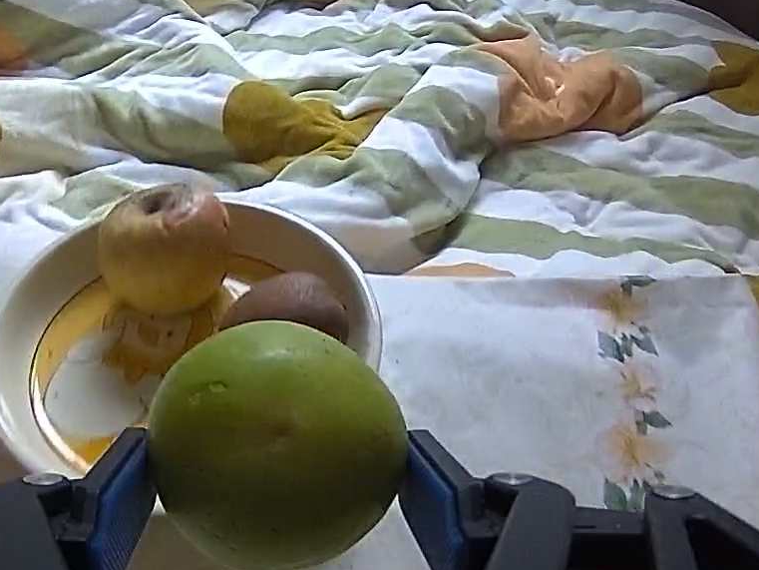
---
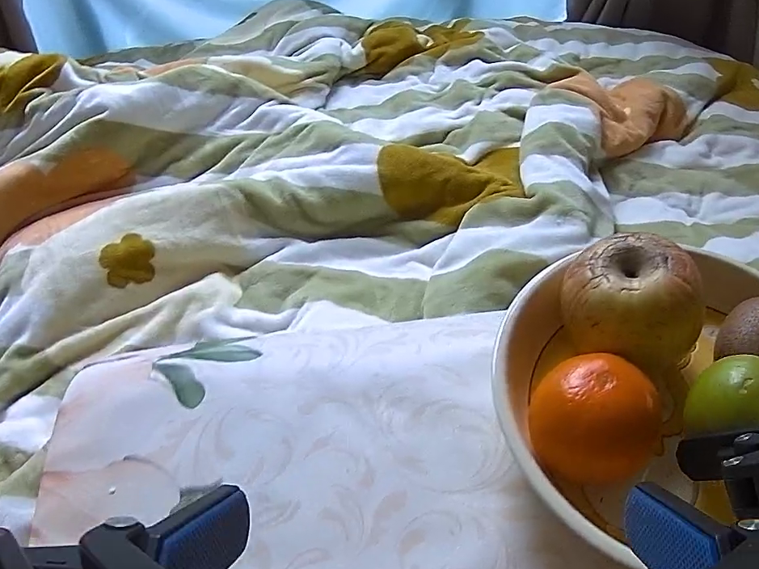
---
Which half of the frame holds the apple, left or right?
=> Right
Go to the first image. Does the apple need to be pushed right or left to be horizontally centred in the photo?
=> Right
